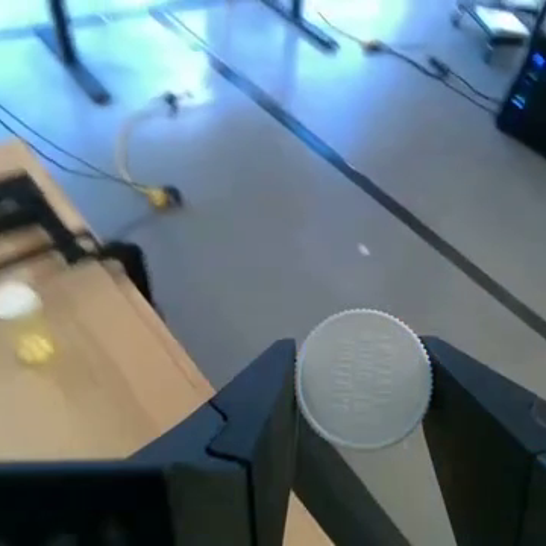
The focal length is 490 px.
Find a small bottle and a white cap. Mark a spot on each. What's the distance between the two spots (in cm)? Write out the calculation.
Small bottle: at (14, 304), depth ~ 29.2 cm
White cap: at (361, 361), depth ~ 9.3 cm
Difference across the image ~ 18.9 cm
Depth difference = 29.2 - 9.3 = 19.9 cm
Distance = sqrt(difference across the image**2 + depth difference**2) = sqrt(18.9**2 + 19.9**2) = 27.4 cm
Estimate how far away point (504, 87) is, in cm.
295.7
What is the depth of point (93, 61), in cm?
243.5
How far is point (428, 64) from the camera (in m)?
2.998
